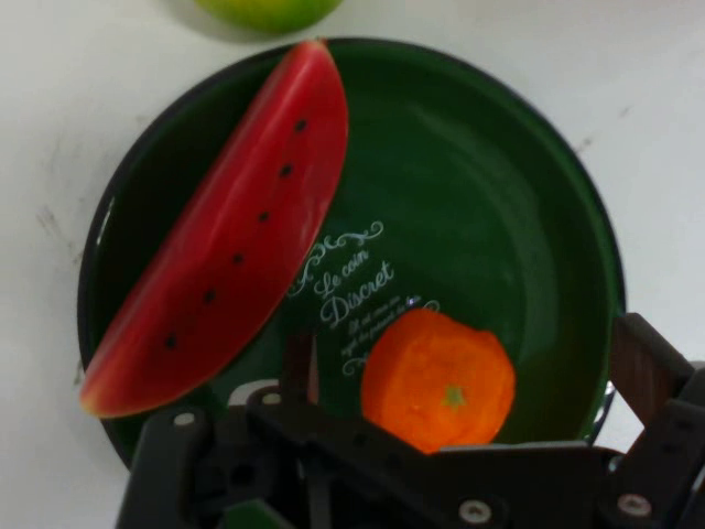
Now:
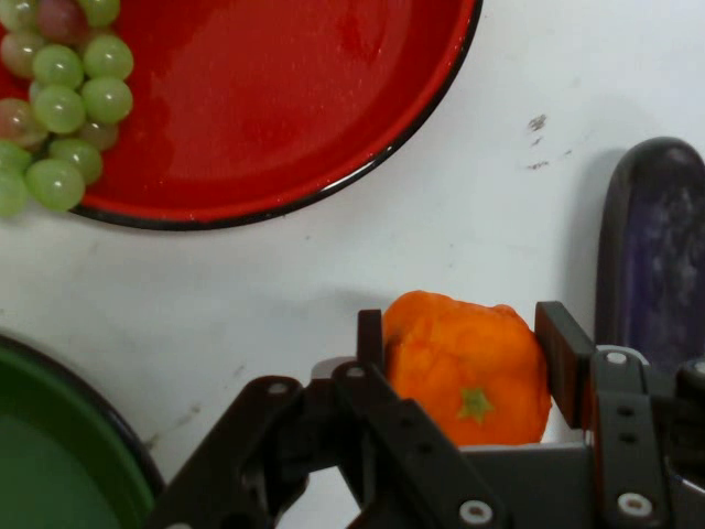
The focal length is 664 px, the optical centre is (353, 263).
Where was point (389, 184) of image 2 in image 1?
out of view
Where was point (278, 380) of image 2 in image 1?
on the gripper
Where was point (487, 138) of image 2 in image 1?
out of view
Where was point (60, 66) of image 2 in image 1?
out of view
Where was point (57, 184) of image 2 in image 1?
out of view
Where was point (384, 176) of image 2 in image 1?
out of view
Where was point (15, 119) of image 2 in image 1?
out of view
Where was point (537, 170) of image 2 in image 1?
out of view
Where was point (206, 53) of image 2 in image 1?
out of view
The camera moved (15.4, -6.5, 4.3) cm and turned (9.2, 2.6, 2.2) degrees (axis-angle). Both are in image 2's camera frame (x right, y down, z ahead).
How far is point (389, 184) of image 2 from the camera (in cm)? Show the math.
Same point in image 1: out of view, so can't triangulate
Depth ≈ 28.9 cm
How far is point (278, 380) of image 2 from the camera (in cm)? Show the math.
Same point in image 1: it moves with the camera, so can't triangulate
Depth ≈ 14.5 cm
